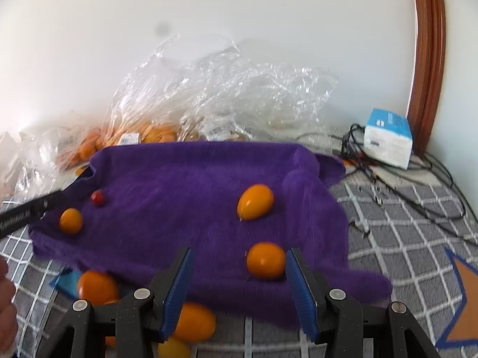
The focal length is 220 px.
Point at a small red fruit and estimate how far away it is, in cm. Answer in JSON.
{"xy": [97, 197], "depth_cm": 25.1}
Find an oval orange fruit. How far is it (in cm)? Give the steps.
Pixel: (257, 199)
Endpoints: (237, 214), (271, 191)
Span in the image = sqrt((271 - 237)^2 + (214 - 191)^2) = 41 px
Physical span ≈ 4.3 cm
Depth = focal length * physical span / span in the image = 220 * 4.3 / 41 = 23.1 cm
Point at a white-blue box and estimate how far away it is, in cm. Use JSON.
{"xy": [387, 131], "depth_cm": 28.1}
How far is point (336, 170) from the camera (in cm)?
27.4
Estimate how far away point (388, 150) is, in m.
0.295
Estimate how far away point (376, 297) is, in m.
0.122
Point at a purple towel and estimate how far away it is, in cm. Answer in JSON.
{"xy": [171, 196], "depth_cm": 26.7}
